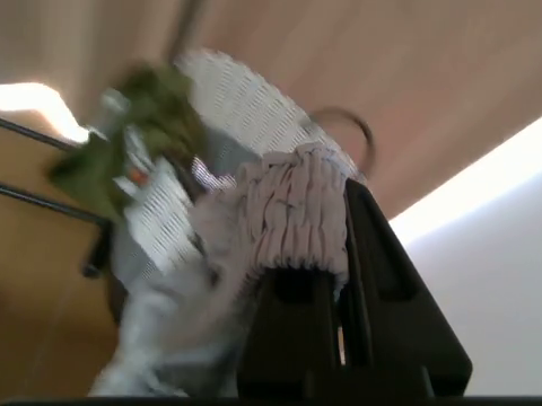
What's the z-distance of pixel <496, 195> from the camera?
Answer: Roughly 0.843 metres from the viewpoint.
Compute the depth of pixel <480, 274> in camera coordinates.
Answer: About 0.819 metres.
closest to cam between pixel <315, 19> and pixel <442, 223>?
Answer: Pretty sure it's pixel <315, 19>.
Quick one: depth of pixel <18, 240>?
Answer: It's about 0.721 metres away.
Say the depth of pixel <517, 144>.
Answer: Close to 0.826 metres.
